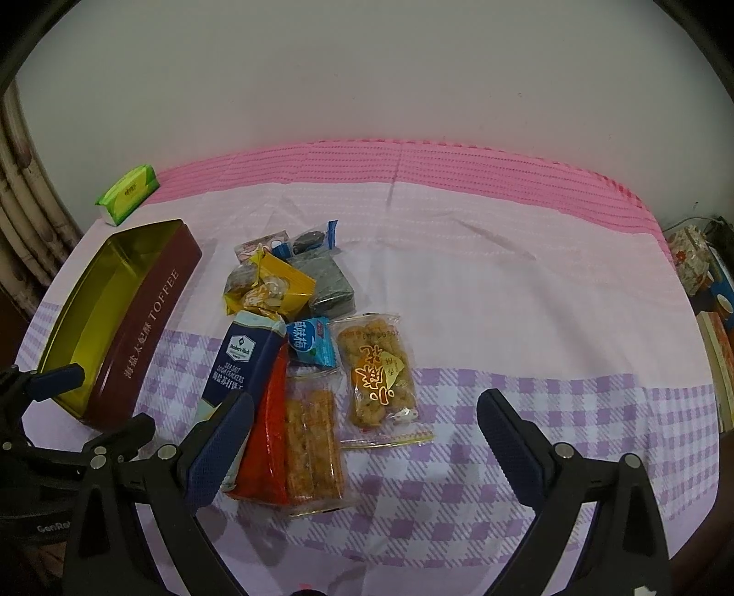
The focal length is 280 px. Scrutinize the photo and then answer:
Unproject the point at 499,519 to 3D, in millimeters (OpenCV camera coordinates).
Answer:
(86, 132, 127)

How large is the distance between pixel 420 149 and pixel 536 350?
35.1 centimetres

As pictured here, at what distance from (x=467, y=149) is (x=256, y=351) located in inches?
16.89

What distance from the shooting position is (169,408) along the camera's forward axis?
18.4 centimetres

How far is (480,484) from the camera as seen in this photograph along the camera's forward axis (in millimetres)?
143

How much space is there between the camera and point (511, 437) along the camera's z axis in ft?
0.242

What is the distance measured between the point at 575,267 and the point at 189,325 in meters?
0.399

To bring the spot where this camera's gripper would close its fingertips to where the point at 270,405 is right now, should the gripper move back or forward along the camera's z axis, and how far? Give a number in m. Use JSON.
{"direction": "forward", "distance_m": 0.029}

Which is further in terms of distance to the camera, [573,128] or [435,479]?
[573,128]

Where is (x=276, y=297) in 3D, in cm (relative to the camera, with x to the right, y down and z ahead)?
(-6.4, -1.0, 20.0)

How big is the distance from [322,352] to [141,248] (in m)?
0.315

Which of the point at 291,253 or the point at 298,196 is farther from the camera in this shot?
the point at 298,196

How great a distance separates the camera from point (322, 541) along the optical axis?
13.0 centimetres

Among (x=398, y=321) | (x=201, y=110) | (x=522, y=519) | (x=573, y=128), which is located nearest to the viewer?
(x=522, y=519)

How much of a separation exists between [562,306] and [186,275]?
38.1 centimetres

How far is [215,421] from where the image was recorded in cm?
7.9

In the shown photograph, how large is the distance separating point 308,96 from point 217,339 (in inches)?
16.26

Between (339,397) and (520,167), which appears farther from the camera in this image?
(520,167)

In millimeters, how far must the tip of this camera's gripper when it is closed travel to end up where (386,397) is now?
48

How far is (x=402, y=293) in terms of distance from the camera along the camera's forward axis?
0.235 meters

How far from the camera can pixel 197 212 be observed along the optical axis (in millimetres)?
350

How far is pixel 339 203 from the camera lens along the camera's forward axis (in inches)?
12.47

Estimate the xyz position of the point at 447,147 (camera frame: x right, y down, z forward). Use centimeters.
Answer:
(13.5, -26.5, 38.8)

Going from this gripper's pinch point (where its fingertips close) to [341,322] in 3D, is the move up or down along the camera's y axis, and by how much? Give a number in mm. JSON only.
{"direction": "up", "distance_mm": 27}

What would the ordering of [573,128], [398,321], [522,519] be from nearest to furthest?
[522,519]
[398,321]
[573,128]

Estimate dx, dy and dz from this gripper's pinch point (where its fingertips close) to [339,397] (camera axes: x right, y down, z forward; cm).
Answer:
(-1.8, 2.3, 5.8)

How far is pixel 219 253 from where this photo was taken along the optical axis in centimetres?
28.7
